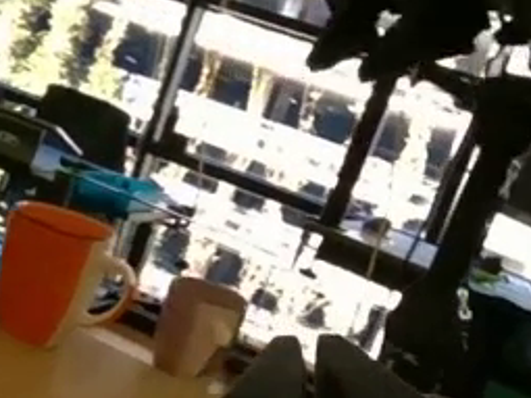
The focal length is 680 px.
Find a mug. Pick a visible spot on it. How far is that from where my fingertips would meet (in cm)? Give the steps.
Where the fingertips would meet: at (304, 360), depth ≈ 11.0 cm
Mug: at (57, 263), depth ≈ 53.1 cm
Ahead = object depth − fingertip depth = 53.1 − 11.0 = 42.1 cm
Right of the fingertips ≈ -15.5 cm
Down from the fingertips ≈ -0.2 cm
Total distance = √(ahead² + right² + down²) = √(42.1² + (-15.5)² + (-0.2)²) = 44.9 cm
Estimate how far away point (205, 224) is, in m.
3.465
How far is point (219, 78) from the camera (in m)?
3.369
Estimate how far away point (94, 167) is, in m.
2.312
